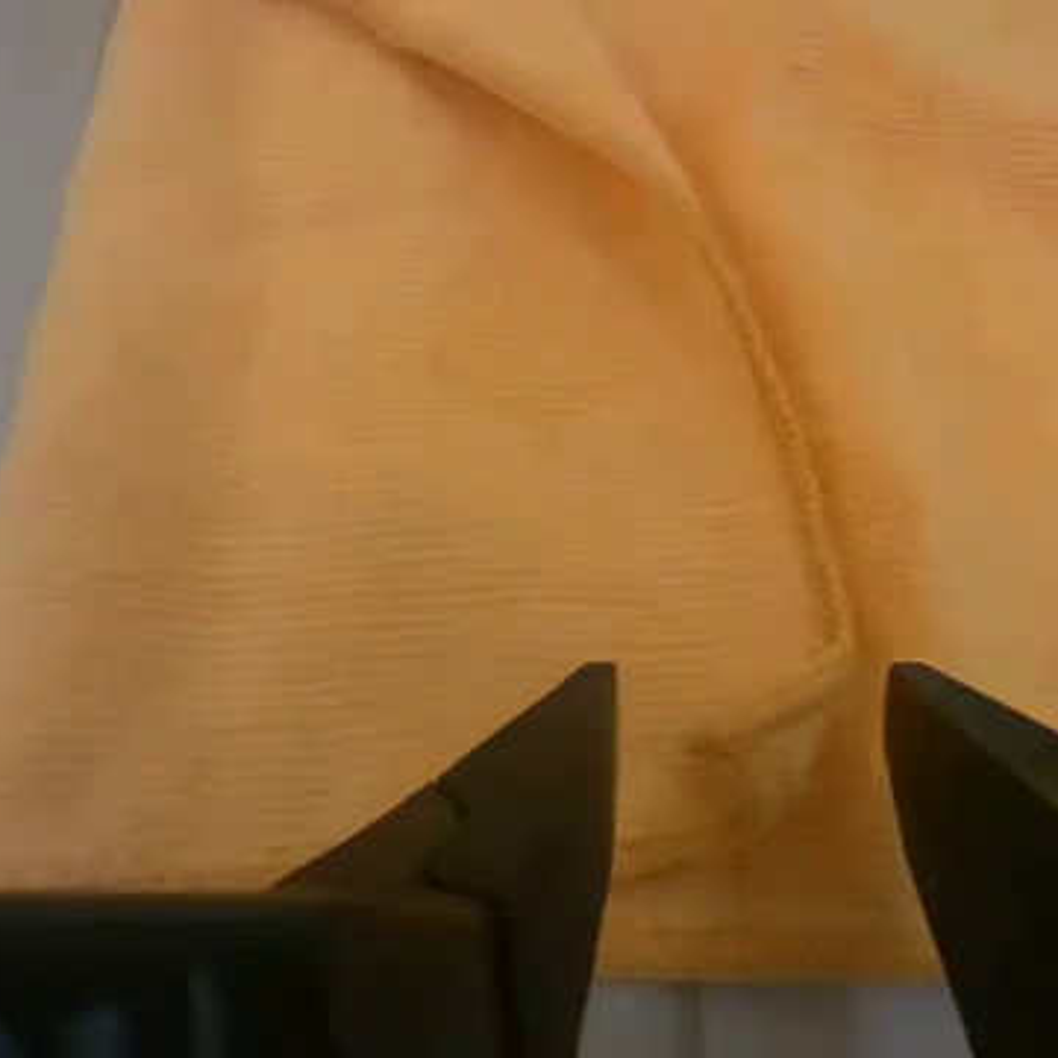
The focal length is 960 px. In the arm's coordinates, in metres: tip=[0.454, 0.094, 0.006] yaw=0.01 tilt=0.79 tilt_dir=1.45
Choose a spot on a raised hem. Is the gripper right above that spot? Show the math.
Raised hem: pixel (821, 574)
Where the gripper would land: (727, 726)
Error right in the image ≈ 0.014 m
Error up in the image ≈ 0.022 m
Image right, in the arm's axes = (cos(yaw), sin(yaw)) = (cos(0.01), sin(0.01)) = (1.000, 0.010)
Image up, in the arm's axes = (-sin(yaw), cos(yaw)) = (-0.010, 1.000)
Move = error right × image right + error up × image up = 0.014 × (1.000, 0.010) + 0.022 × (-0.010, 1.000) = (0.014, 0.022) m
New position = tip + move = (0.454, 0.094) + (0.014, 0.022) = (0.468, 0.116) m
Distance to move = √(0.014² + 0.022²) = 0.026 m
Lined up (within 0.02 m)? 0.026 ≥ 0.02, so no
